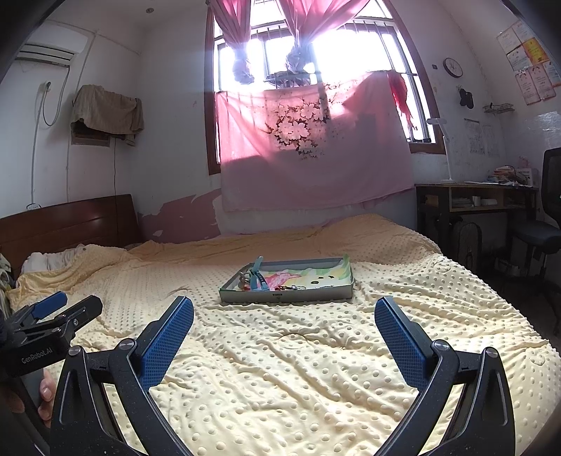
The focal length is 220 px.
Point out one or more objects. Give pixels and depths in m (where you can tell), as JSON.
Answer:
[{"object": "blue band", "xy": [258, 279]}, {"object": "desk", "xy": [477, 196]}, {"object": "shallow grey tin tray", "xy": [286, 297], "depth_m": 0.504}]

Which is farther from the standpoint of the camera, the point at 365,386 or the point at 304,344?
the point at 304,344

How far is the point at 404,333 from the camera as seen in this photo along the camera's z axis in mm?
71

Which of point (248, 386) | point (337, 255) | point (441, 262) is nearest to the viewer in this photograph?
point (248, 386)

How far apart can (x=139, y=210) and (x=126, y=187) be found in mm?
266

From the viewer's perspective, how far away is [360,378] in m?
0.235

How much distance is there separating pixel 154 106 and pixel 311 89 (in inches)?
55.25

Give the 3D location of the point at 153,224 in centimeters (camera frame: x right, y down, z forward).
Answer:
(-116.0, -11.1, 169.6)

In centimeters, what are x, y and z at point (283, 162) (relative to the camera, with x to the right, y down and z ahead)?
(0.7, -49.2, 138.5)

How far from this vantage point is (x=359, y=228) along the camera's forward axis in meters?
1.045

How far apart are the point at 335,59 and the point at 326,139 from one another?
729mm

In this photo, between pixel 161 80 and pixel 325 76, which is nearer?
pixel 325 76

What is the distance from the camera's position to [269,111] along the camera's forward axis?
1350mm

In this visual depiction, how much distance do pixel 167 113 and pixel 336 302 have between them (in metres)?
1.932

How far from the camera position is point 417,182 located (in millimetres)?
1230

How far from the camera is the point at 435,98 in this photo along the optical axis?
1059 millimetres

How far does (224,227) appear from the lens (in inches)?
61.93

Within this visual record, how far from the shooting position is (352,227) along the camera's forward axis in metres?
1.106
